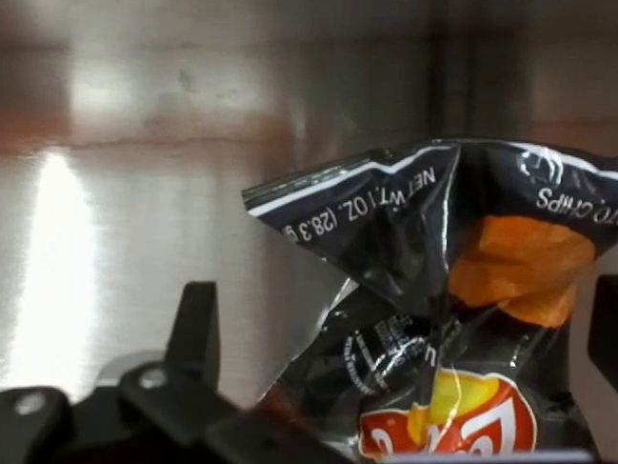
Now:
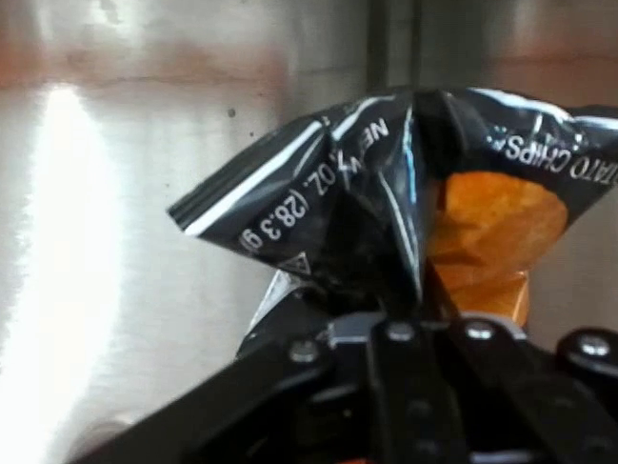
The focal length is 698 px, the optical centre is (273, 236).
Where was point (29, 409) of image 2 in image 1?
hidden
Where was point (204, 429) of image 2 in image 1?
on the gripper
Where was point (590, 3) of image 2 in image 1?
[617, 77]
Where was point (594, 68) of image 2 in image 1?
out of view
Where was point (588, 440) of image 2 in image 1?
on the gripper
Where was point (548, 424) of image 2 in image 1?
on the gripper
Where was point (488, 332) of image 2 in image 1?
on the gripper
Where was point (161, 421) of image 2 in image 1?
on the gripper
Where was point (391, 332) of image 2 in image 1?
on the gripper
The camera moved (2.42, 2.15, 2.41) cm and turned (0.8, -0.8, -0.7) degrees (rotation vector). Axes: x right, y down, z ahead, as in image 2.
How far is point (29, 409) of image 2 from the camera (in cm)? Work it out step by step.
Match in image 1: hidden, so can't triangulate
Depth by eye ≈ 24.2 cm
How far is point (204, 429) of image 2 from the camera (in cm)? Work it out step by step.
Match in image 1: it moves with the camera, so can't triangulate
Depth by eye ≈ 10.1 cm
